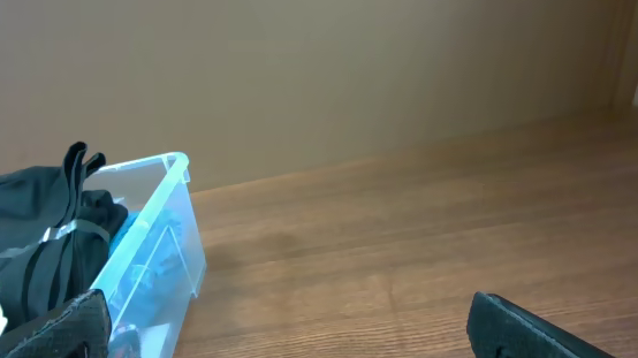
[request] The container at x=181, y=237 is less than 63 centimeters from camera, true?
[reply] yes
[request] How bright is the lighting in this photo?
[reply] The lighting is fairly dim and soft, though things can still be seen clearly.
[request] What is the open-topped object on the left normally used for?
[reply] It is normally used for holding or storing things.
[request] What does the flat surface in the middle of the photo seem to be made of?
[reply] It seems to be made of wood, or something with a wood-grain finish.
